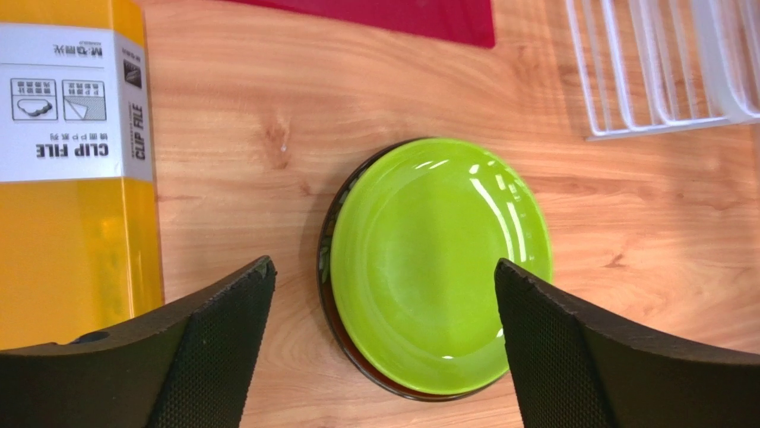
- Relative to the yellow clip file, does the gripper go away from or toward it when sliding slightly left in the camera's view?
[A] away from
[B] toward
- B
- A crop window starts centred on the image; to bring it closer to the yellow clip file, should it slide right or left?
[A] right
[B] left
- B
